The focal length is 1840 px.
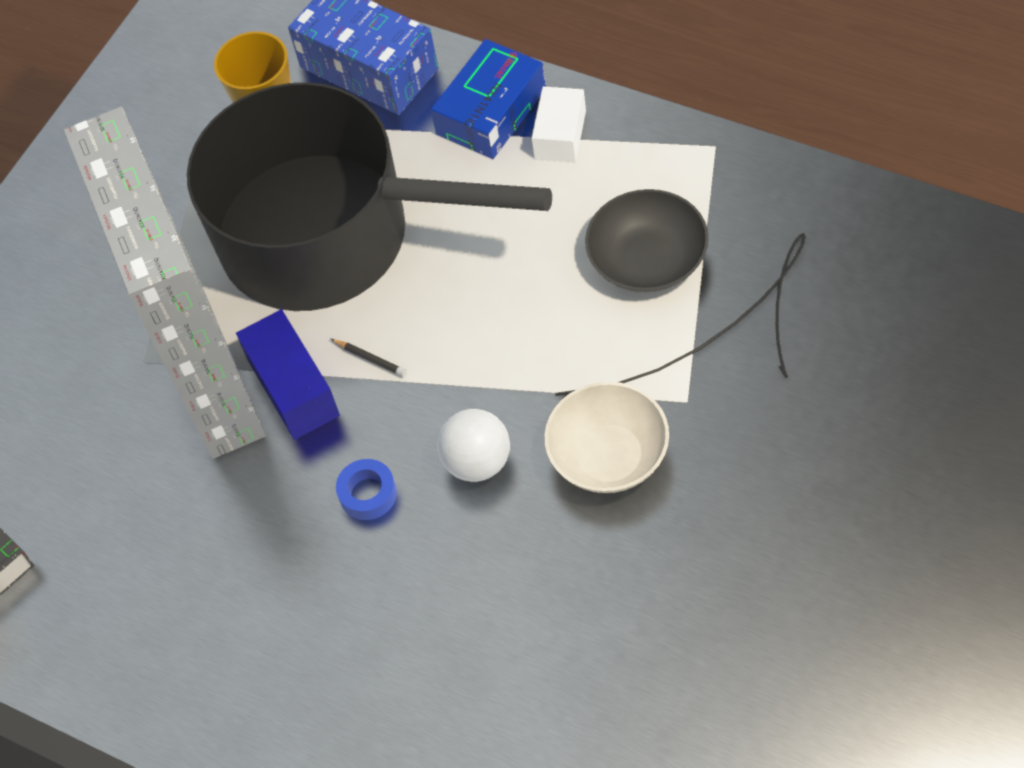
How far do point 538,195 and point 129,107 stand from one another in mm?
544

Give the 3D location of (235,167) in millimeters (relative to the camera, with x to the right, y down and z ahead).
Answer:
(-283, -221, 1879)

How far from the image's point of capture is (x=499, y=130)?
74.00 inches

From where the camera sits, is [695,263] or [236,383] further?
[695,263]

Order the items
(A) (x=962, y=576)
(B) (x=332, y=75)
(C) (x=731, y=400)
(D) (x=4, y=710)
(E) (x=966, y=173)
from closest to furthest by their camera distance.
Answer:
(D) (x=4, y=710), (A) (x=962, y=576), (C) (x=731, y=400), (B) (x=332, y=75), (E) (x=966, y=173)

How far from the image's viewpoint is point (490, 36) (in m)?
2.835

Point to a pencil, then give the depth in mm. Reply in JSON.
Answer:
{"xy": [372, 358], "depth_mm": 1779}

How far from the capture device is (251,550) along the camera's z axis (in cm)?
169.7

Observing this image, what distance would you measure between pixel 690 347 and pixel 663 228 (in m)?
0.139

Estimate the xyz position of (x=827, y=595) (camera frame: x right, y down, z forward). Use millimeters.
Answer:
(277, 186, 1615)

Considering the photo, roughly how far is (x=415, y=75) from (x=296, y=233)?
0.712ft

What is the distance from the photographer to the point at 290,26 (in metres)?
1.934

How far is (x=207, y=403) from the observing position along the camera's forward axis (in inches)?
65.86

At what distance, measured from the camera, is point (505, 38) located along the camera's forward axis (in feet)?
9.284

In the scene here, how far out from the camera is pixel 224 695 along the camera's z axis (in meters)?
1.626

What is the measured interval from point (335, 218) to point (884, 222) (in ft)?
1.808

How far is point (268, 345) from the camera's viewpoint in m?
1.747

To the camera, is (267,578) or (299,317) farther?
(299,317)
